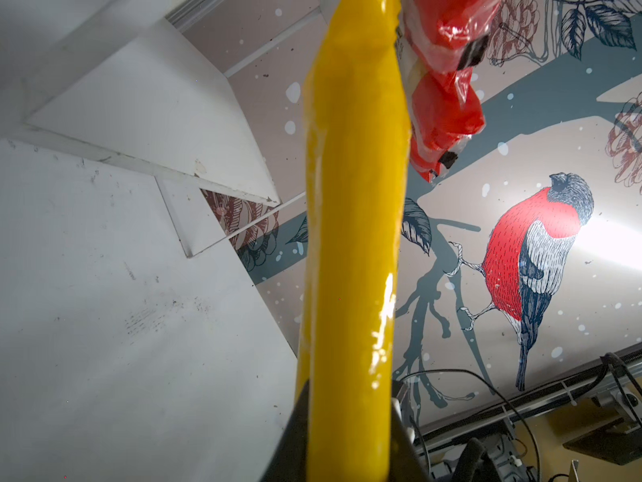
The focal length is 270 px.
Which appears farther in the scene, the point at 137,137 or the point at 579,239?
the point at 579,239

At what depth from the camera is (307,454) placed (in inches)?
2.51

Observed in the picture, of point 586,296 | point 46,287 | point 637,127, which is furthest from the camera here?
point 586,296

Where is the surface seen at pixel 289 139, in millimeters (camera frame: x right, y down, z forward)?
(-61, -192, 552)

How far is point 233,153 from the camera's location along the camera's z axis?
0.309 m

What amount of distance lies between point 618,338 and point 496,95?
1.822ft

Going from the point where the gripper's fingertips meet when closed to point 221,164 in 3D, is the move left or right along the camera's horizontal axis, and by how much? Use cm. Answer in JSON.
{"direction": "left", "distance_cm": 10.3}

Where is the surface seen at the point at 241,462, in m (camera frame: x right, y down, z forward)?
(-0.096, 0.255, 0.348)

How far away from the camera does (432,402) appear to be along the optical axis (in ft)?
2.111

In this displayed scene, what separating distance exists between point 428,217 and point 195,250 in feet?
1.417

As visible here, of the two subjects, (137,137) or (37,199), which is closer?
(137,137)

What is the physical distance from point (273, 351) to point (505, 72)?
63.5 cm

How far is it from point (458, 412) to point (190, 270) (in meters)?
0.669

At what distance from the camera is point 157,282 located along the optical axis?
0.355 meters

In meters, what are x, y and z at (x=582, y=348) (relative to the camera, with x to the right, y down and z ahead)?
(0.579, 0.222, 0.556)

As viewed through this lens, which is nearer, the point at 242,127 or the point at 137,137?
the point at 137,137

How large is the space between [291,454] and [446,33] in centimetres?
14.6

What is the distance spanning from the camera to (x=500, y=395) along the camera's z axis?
23.97 inches

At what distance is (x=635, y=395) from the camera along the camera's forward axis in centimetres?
51.4

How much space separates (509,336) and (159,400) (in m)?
0.650

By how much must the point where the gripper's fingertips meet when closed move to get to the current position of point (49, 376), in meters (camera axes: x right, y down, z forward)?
(-0.216, 0.049, 0.135)

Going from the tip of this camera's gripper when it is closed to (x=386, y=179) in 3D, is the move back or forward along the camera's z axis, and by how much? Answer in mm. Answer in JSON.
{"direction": "back", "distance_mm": 38}

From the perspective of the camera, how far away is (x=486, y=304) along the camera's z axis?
22.17 inches

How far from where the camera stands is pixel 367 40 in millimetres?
59

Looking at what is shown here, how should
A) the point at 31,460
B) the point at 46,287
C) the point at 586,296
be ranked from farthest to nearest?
the point at 586,296, the point at 46,287, the point at 31,460

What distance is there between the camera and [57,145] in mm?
138

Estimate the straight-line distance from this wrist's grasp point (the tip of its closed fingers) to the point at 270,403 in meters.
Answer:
0.405
